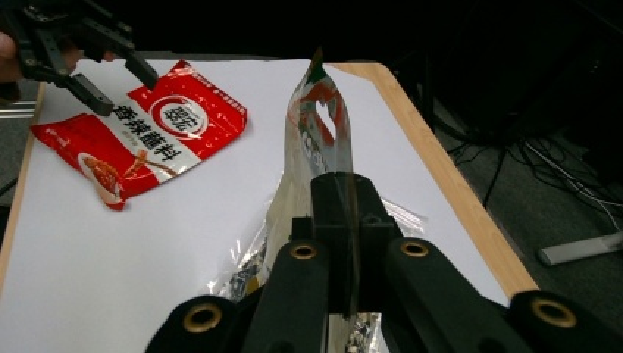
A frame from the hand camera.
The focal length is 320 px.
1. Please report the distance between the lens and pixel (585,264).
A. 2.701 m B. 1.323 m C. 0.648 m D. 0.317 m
B
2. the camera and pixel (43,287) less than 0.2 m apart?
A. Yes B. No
B
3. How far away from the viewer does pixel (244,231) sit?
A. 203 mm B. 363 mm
B
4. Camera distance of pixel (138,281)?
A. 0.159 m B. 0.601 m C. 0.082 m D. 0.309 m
D
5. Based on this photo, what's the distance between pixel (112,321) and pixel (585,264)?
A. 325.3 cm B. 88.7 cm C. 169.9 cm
C
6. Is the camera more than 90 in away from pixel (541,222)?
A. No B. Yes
A
